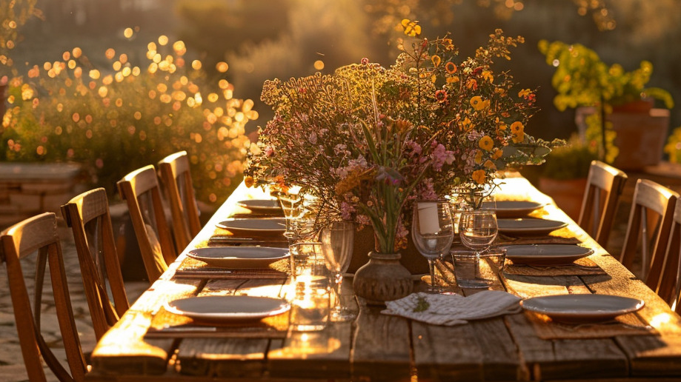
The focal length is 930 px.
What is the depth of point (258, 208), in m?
3.47
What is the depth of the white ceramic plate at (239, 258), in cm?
259.2
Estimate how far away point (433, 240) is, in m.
2.29
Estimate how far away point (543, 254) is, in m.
2.65
